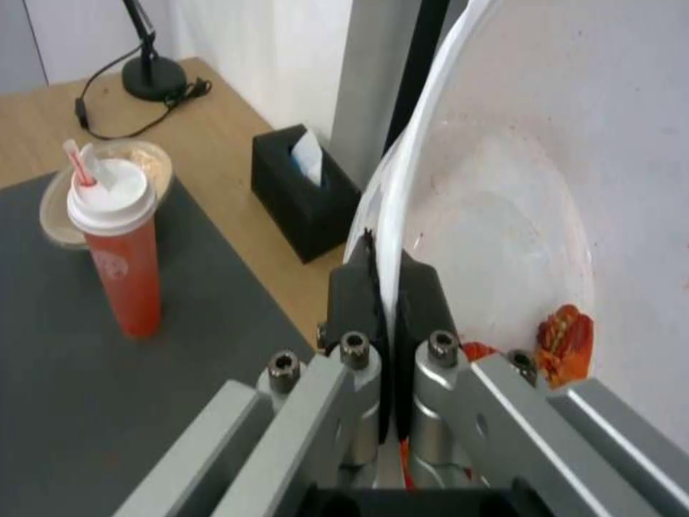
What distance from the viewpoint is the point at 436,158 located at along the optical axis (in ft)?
0.598

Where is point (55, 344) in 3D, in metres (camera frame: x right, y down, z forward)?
(-0.403, 0.090, 0.487)

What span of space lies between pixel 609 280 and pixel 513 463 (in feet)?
0.618

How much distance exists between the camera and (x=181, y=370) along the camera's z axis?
0.510 meters

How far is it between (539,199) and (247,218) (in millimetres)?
599

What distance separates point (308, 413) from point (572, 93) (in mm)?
191

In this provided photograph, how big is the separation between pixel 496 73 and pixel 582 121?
5.8 centimetres

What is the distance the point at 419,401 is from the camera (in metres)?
0.091

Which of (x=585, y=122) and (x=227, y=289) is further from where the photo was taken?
(x=227, y=289)

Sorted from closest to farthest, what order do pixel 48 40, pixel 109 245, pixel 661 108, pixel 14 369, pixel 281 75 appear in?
pixel 661 108, pixel 109 245, pixel 14 369, pixel 281 75, pixel 48 40

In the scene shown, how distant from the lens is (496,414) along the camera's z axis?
0.236 feet

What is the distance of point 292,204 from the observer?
64.9 centimetres

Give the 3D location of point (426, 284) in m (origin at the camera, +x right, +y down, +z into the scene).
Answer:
(0.026, 0.006, 0.112)

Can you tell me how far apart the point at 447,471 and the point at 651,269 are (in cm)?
18.0

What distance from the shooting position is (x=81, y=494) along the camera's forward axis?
1.326 ft

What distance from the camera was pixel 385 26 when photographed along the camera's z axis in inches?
29.44

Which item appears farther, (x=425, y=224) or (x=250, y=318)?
(x=250, y=318)

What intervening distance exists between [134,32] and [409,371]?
145.3cm

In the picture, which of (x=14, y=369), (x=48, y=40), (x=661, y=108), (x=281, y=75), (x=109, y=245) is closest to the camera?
(x=661, y=108)

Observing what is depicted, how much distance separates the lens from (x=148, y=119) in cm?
81.5

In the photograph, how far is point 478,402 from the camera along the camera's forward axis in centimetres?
7.6

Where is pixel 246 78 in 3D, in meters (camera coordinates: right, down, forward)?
(-0.266, -0.366, 0.951)

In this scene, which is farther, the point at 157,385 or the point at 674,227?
the point at 157,385
